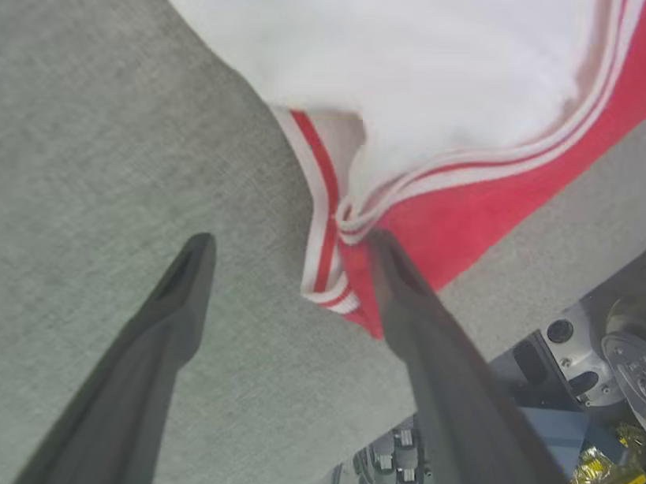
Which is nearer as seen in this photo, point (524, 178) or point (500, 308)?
point (524, 178)

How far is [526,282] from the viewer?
0.507 ft

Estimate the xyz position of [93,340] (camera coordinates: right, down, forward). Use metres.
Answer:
(-0.076, 0.032, 0.126)

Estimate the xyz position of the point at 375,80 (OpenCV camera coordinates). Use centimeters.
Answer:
(1.5, -4.7, 11.0)

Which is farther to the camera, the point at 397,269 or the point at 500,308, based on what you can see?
the point at 500,308

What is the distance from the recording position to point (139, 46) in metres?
0.10

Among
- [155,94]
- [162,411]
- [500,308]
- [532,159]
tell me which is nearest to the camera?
[162,411]

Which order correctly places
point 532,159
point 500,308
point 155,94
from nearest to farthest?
1. point 155,94
2. point 532,159
3. point 500,308

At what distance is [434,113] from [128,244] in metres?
0.10

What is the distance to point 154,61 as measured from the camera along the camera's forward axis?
103mm

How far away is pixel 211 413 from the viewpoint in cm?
14.6

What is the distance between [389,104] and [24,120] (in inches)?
4.12

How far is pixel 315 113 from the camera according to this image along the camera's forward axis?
113 mm

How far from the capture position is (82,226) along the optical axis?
0.374ft

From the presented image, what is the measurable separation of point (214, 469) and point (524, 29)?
0.19 meters

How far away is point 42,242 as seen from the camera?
4.47 inches

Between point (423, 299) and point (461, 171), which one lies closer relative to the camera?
point (423, 299)

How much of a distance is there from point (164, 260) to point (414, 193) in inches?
3.22

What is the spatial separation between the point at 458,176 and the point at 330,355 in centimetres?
7.9

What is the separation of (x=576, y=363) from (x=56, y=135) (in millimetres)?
519

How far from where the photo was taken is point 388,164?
0.11m

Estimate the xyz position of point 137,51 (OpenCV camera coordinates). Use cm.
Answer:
(-5.2, -5.3, 10.2)

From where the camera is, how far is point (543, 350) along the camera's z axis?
1.429 feet
